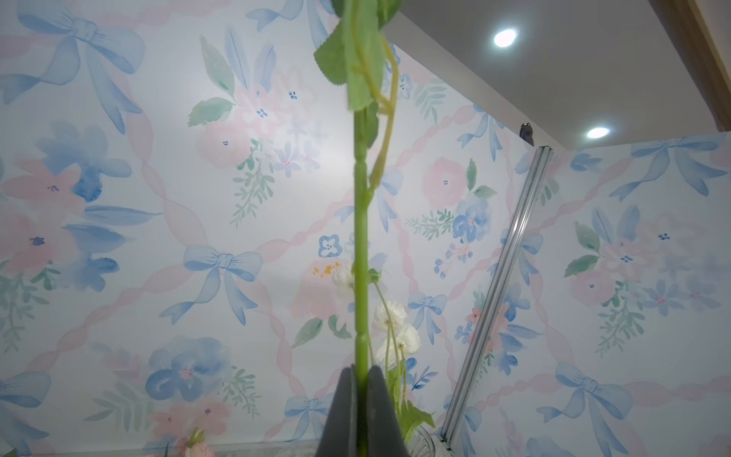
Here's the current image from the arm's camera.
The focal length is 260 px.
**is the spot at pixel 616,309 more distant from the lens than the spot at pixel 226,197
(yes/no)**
Yes.

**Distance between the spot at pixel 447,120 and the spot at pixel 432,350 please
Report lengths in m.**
0.642 m

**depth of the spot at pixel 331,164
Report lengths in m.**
0.591 m, roughly.

